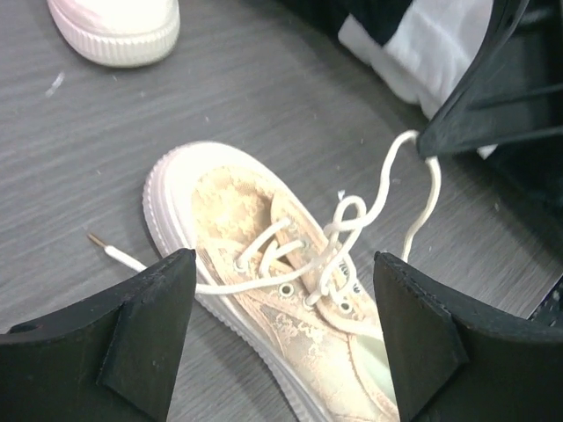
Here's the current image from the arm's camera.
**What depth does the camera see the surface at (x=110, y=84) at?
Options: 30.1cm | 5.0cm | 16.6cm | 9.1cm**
30.1cm

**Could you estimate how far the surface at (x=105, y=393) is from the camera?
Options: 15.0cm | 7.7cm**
7.7cm

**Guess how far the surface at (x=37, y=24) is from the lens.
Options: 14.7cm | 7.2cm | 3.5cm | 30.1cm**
30.1cm

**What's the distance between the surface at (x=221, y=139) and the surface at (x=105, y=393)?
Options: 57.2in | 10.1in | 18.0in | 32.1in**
10.1in

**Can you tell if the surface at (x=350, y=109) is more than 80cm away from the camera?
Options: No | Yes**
No

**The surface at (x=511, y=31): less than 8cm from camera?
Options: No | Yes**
No

